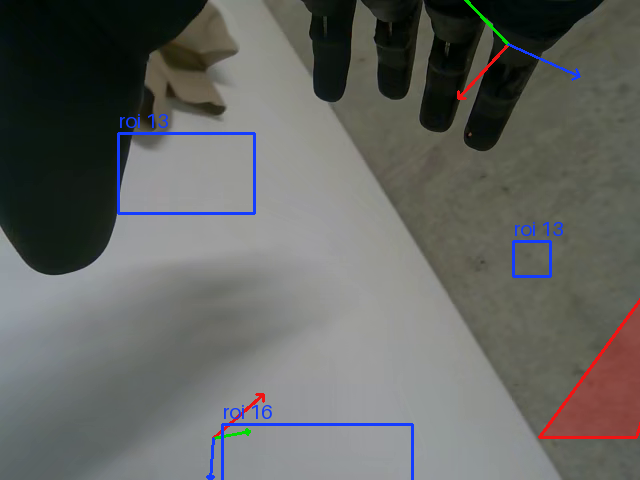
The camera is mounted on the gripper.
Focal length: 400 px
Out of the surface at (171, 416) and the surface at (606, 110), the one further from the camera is the surface at (606, 110).
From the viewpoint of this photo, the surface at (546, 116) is 0.563 m away.
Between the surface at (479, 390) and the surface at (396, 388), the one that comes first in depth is the surface at (396, 388).
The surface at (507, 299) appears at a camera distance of 0.610 m.
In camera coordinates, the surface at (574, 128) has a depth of 0.545 m.
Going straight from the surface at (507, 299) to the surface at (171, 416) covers 0.536 m.
